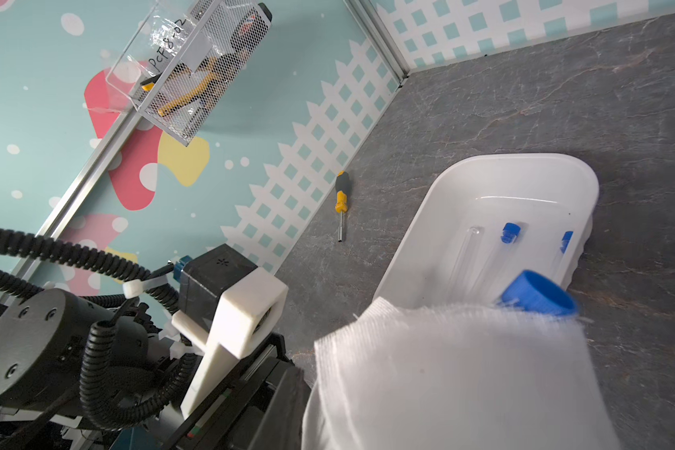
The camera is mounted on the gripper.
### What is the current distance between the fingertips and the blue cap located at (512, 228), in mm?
Around 317 millimetres to the blue cap located at (512, 228).

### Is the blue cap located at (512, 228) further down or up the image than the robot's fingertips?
In the image, the blue cap located at (512, 228) appears further up.

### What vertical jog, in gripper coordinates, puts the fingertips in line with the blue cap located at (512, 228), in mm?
The up/down move of the end effector in its own frame that lines it up with the blue cap located at (512, 228) is 48 millimetres down.

